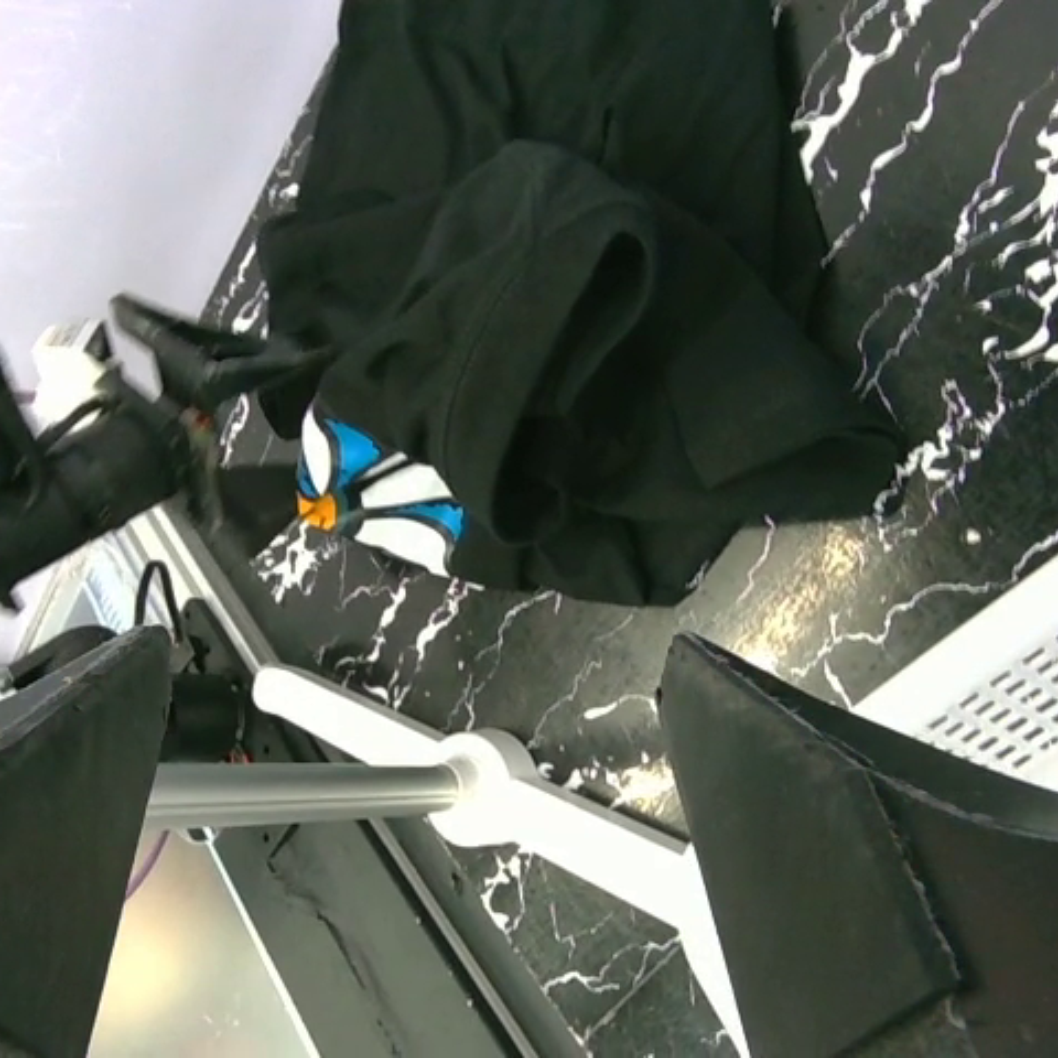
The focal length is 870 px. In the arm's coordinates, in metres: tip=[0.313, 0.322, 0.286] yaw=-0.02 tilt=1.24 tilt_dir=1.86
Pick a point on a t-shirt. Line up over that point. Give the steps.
T-shirt: at (585, 287)
Where the gripper would land: (865, 706)
Offset right in the image ≈ -0.034 m
Offset up in the image ≈ 0.138 m
Image right, in the arm's axes = (cos(yaw), sin(yaw)) = (cos(-0.02), sin(-0.02)) = (1.000, -0.020)
Image up, in the arm's axes = (-sin(yaw), cos(yaw)) = (0.020, 1.000)
Move = offset right × image right + offset up × image up = -0.034 × (1.000, -0.020) + 0.138 × (0.020, 1.000) = (-0.031, 0.139) m
New position = tip + move = (0.313, 0.322) + (-0.031, 0.139) = (0.282, 0.461) m
Length of the move = √((-0.031)² + 0.139²) = 0.142 m
Lined up already (within 0.02 m)? 0.142 ≥ 0.02, so no
